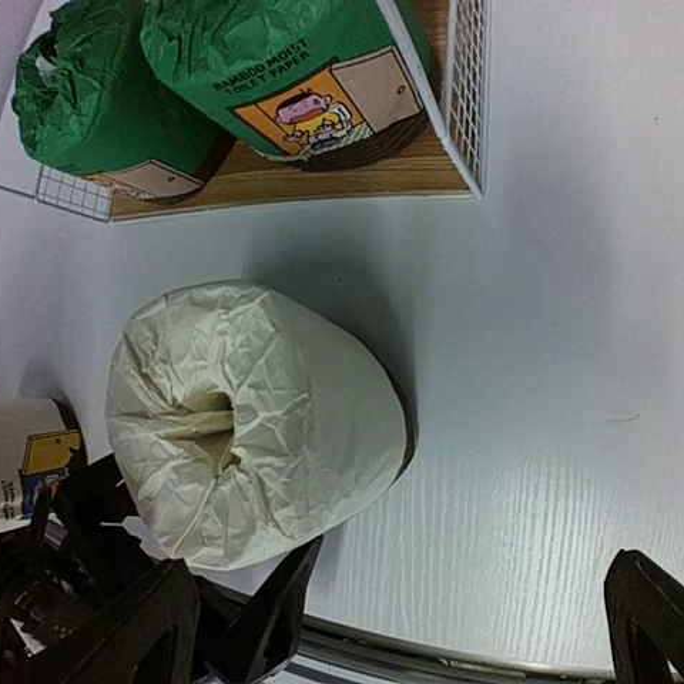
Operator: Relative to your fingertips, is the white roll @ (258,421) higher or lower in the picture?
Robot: higher
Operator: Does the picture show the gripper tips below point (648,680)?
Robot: no
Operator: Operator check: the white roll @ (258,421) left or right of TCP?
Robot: left
